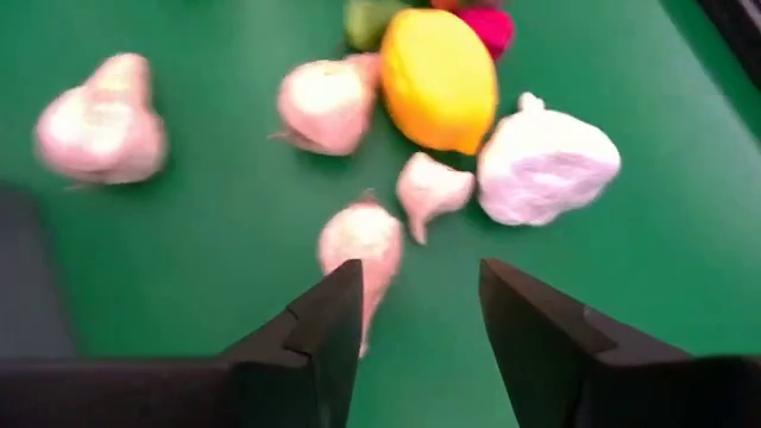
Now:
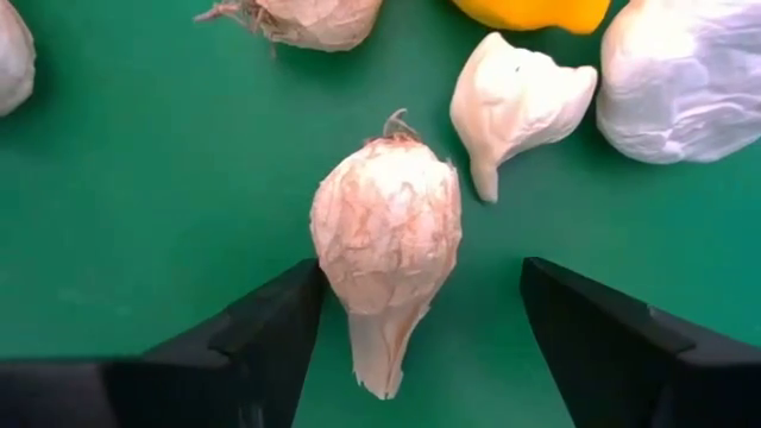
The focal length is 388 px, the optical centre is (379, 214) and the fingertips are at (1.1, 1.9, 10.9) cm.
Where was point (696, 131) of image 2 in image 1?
[523, 207]
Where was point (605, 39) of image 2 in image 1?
[477, 159]
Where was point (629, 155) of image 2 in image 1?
[494, 220]
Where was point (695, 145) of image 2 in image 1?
[526, 215]
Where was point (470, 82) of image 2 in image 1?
[406, 176]
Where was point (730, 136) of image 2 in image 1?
[541, 210]
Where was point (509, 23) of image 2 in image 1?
[431, 147]
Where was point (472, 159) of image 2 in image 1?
[409, 218]
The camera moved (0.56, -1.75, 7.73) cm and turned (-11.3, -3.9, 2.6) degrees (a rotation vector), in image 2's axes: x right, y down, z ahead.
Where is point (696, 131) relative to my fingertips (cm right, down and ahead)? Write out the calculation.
Match in image 1: (523, 207)
Lens distortion: small
Corrected for the turn = (523, 207) rotated by (11.3, 3.9, -2.6) degrees = (556, 120)
Parallax in x = 556 - 696 = -140 px
Pixels from centre = 556 - 379 = 177 px
Depth = (focal length * move right - pixels from centre * move ahead) / parallax = (388 * 0.56 - 177 * 7.73) / (-140) = (217.28 - 1368.21) / (-140) = -1150.93 / (-140) = 8.2 cm
Right of the camera = (x - centre x) * depth / focal length = (696 - 379) * 8.2 / 388 = 6.7 cm
Down from the camera = (y - centre y) * depth / focal length = (131 - 214) * 8.2 / 388 = -1.8 cm
Offset = (right, down, depth) - fingertips = (6.7, -1.8, 8.2) - (1.1, 1.9, 10.9) = (5.6, -3.7, -2.7) cm
Would the fingertips close on that exact spot? no
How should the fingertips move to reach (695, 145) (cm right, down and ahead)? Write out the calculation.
Match in image 1: (526, 215)
Lens distortion: small
Corrected for the turn = (526, 215) rotated by (11.3, 3.9, -2.6) degrees = (559, 129)
Parallax in x = 559 - 695 = -136 px
Pixels from centre = 559 - 379 = 180 px
Depth = (focal length * move right - pixels from centre * move ahead) / parallax = (388 * 0.56 - 180 * 7.73) / (-136) = (217.28 - 1391.4) / (-136) = -1174.12 / (-136) = 8.6 cm
Right of the camera = (x - centre x) * depth / focal length = (695 - 379) * 8.6 / 388 = 7.0 cm
Down from the camera = (y - centre y) * depth / focal length = (145 - 214) * 8.6 / 388 = -1.5 cm
Offset = (right, down, depth) - fingertips = (7.0, -1.5, 8.6) - (1.1, 1.9, 10.9) = (5.9, -3.4, -2.3) cm
Would the fingertips close on that exact spot? no
